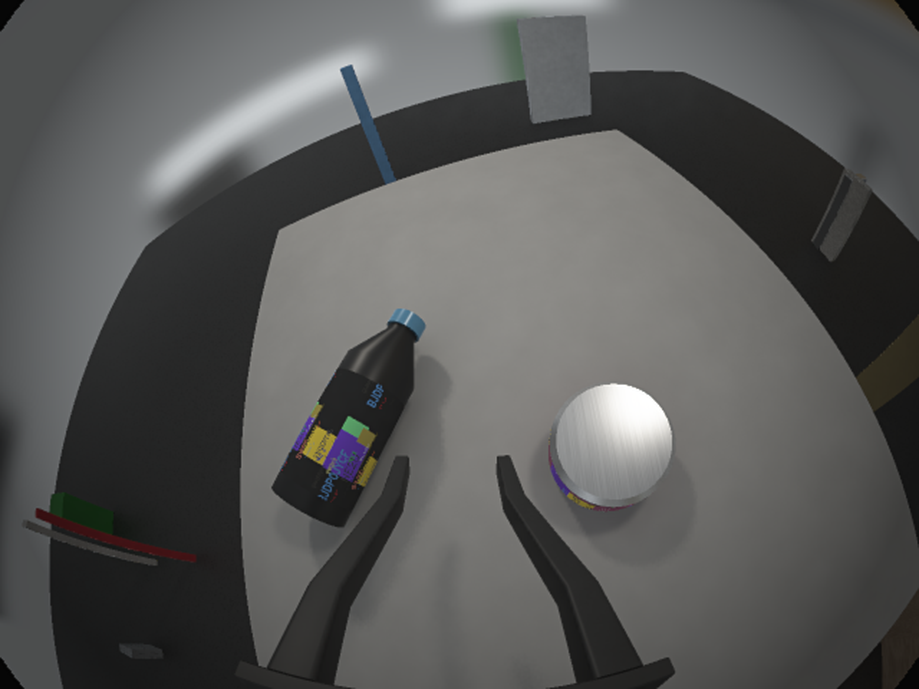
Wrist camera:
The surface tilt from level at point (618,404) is 0 deg.
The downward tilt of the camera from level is 55 deg.
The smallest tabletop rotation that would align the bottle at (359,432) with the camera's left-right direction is 66 deg.
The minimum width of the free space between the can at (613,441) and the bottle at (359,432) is 4.2 inches.
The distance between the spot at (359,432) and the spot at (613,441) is 6.5 inches.
